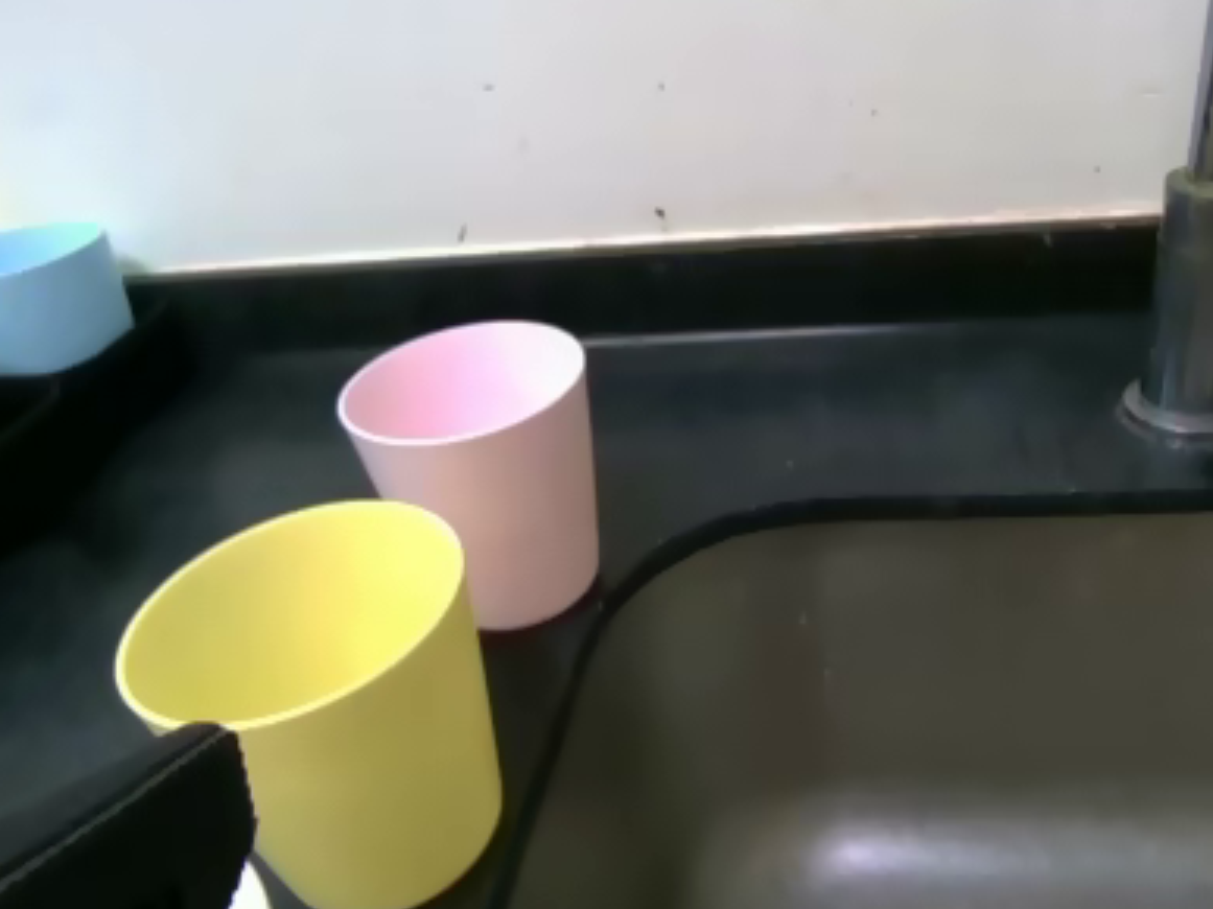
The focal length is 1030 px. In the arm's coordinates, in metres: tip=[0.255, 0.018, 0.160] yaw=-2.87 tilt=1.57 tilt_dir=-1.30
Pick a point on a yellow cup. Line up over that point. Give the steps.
Yellow cup: at (299, 641)
Going straight down, the gripper lands: below the image
Gap right in the image ≈ -0.137 m
Gap up in the image ≈ 0.116 m
Image right, in the arm's axes = (cos(yaw), sin(yaw)) = (cos(-2.87), sin(-2.87)) = (-0.963, -0.268)
Image up, in the arm's axes = (-sin(yaw), cos(yaw)) = (0.268, -0.963)
Move = gap right · image right + gap up · image up = -0.137 · (-0.963, -0.268) + 0.116 · (0.268, -0.963) = (0.163, -0.075) m
Goal = tip + move = (0.255, 0.018) + (0.163, -0.075) = (0.418, -0.057) m
Length of the move = √(0.163² + (-0.075)²) = 0.179 m
Lined up to begin with (within 0.02 m)? 0.179 ≥ 0.02, so no
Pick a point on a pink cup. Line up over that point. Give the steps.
Pink cup: at (468, 402)
Going straight down, the gripper lands: below the image
Gap right in the image ≈ -0.119 m
Gap up in the image ≈ 0.217 m
Image right, in the arm's axes = (cos(yaw), sin(yaw)) = (cos(-2.87), sin(-2.87)) = (-0.963, -0.268)
Image up, in the arm's axes = (-sin(yaw), cos(yaw)) = (0.268, -0.963)
Move = gap right · image right + gap up · image up = -0.119 · (-0.963, -0.268) + 0.217 · (0.268, -0.963) = (0.173, -0.177) m
Goal = tip + move = (0.255, 0.018) + (0.173, -0.177) = (0.428, -0.159) m
Length of the move = √(0.173² + (-0.177)²) = 0.248 m
Lined up to begin with (within 0.02 m)? 0.248 ≥ 0.02, so no
